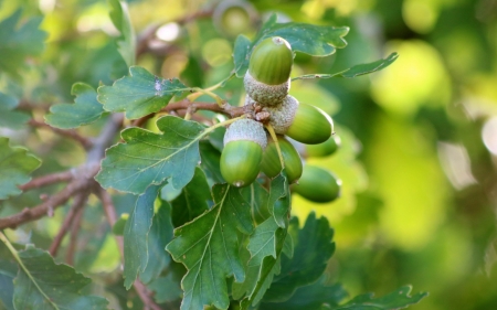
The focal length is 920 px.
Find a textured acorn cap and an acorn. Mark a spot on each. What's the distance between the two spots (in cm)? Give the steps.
Textured acorn cap: pixel (265, 91), depth ≈ 36.8 cm
Acorn: pixel (270, 71), depth ≈ 36.1 cm
Difference across the image ≈ 0.8 cm
Depth difference = 36.8 - 36.1 = 0.7 cm
Straight-line distance = sqrt(difference across the image^2 + depth difference^2) = sqrt(0.8^2 + 0.7^2) = 1.1 cm
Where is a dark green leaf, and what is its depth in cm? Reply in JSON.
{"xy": [212, 249], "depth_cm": 37.2}
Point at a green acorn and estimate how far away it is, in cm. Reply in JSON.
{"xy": [243, 152], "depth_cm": 35.6}
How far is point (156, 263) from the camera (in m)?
0.42
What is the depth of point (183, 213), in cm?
40.8
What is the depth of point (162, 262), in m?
0.42
